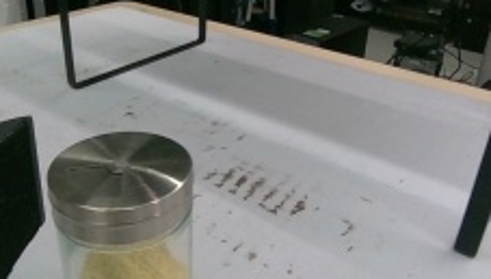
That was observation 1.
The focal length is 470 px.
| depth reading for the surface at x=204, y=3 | 0.570 metres |
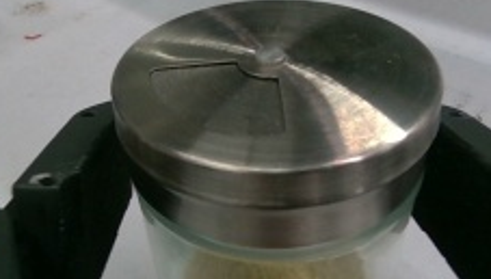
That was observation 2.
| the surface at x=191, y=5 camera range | 0.334 metres |
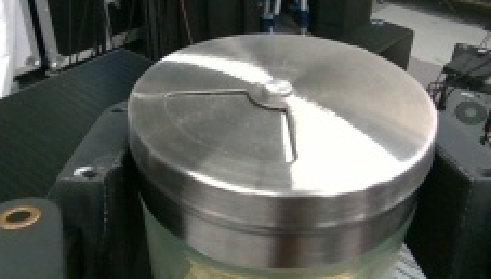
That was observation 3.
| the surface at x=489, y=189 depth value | 0.075 metres |
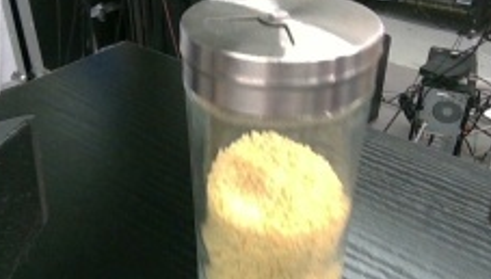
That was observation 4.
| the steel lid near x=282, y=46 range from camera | 0.102 metres |
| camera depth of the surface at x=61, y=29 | 1.881 metres |
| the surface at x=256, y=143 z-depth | 0.108 metres |
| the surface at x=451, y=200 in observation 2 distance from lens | 0.086 metres |
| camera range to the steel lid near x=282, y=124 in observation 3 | 0.078 metres |
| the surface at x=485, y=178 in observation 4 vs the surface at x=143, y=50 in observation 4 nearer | the surface at x=485, y=178 in observation 4 |
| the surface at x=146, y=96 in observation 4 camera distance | 0.283 metres |
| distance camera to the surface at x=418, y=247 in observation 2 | 0.167 metres |
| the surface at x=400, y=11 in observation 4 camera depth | 2.841 metres |
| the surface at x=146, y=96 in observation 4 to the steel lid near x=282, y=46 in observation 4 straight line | 0.194 metres |
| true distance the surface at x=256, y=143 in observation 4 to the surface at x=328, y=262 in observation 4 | 0.050 metres |
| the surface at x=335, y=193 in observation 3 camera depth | 0.066 metres |
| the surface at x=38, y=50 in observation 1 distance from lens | 0.534 metres |
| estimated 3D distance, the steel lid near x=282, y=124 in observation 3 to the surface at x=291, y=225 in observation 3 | 0.018 metres |
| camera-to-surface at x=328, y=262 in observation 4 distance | 0.138 metres |
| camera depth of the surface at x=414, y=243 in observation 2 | 0.168 metres |
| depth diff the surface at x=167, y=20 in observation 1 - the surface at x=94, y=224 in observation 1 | 0.532 metres |
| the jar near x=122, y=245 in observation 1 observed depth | 0.147 metres |
